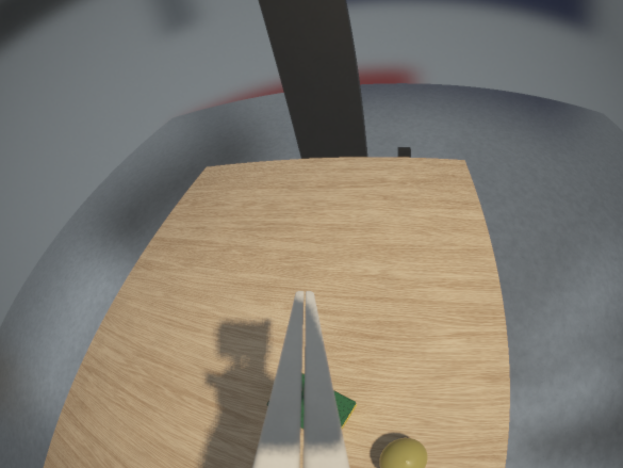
**Question:** what depth is the ball seen at (x=403, y=460) at
A: 373 millimetres B: 683 millimetres C: 111 millimetres D: 204 millimetres
**Answer:** D

**Question:** From this vantage point, how far off is point (x=348, y=310)?
A: 195 millimetres B: 407 millimetres C: 94 millimetres
**Answer:** B

**Question:** the depth at point (x=123, y=255)?
A: 2958 millimetres B: 2106 millimetres
**Answer:** B

